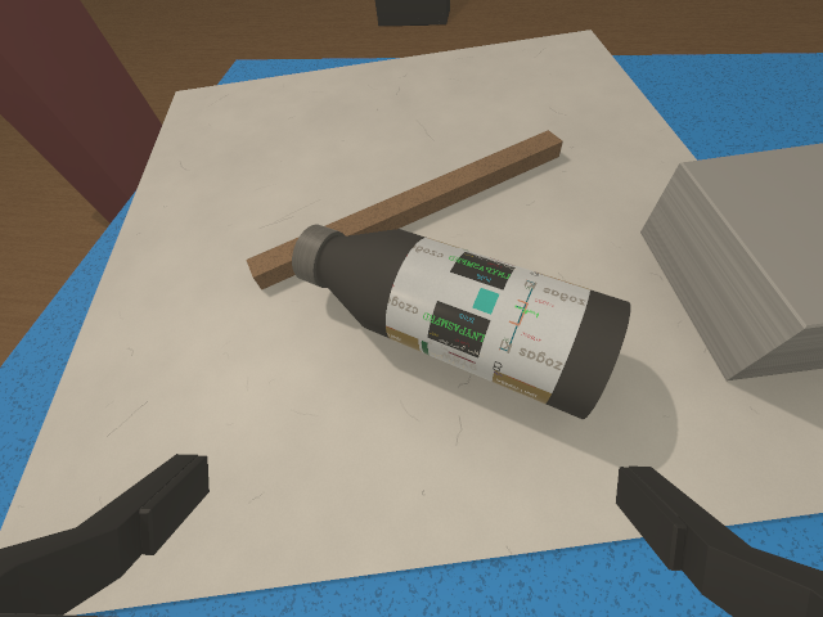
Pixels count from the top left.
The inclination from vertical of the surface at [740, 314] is 0°.
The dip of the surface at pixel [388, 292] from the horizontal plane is 41°.
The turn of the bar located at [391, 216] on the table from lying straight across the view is 28°.
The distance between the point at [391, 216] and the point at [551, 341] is 12.9 cm.
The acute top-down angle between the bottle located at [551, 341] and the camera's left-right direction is 27°.
